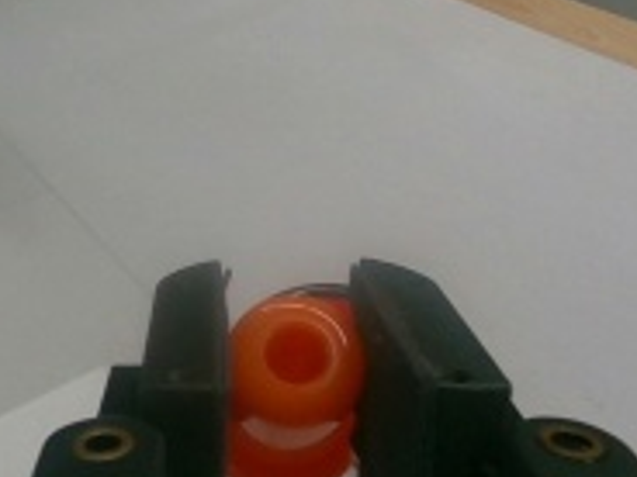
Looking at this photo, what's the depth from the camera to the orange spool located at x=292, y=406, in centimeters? Approximately 9.1 cm.
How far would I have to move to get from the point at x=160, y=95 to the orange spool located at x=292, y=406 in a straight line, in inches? Approximately 13.1 in.
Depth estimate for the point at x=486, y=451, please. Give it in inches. Approximately 3.0 in.
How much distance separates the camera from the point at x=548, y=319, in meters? Approximately 0.280 m.
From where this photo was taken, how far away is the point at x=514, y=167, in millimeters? Approximately 355 mm.
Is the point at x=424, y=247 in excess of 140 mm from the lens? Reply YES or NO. YES.
